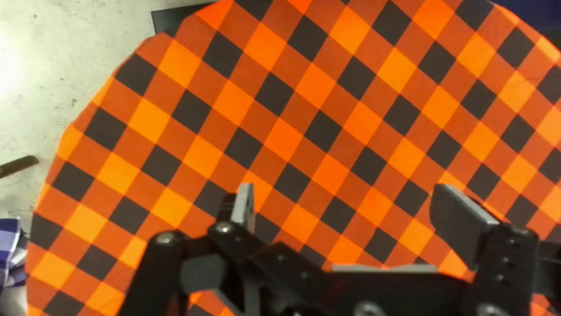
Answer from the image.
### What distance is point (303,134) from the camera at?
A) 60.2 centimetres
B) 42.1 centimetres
B

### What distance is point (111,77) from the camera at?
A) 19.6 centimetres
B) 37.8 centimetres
B

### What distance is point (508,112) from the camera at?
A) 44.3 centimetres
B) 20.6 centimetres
A

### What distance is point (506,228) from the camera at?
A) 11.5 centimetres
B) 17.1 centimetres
A

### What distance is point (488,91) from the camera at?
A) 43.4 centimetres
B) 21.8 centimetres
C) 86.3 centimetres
A

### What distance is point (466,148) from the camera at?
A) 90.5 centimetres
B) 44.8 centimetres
B

